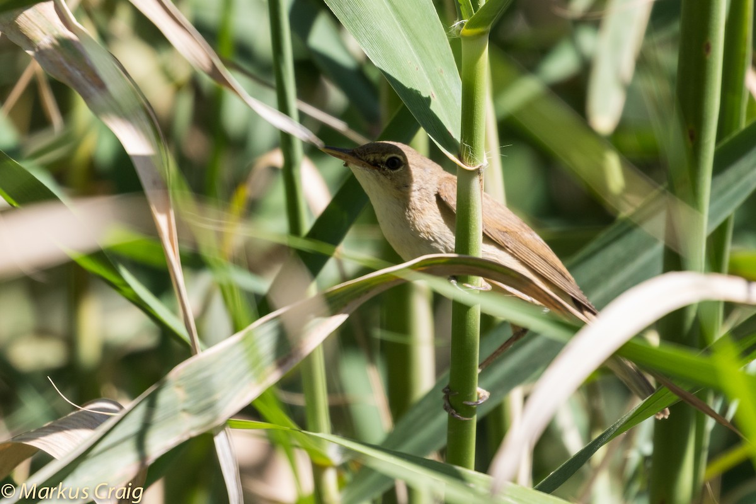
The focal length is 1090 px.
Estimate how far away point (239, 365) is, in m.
0.236
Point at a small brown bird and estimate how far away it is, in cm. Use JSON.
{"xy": [431, 230], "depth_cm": 34.1}
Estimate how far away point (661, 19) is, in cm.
42.4
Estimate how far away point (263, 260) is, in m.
0.453
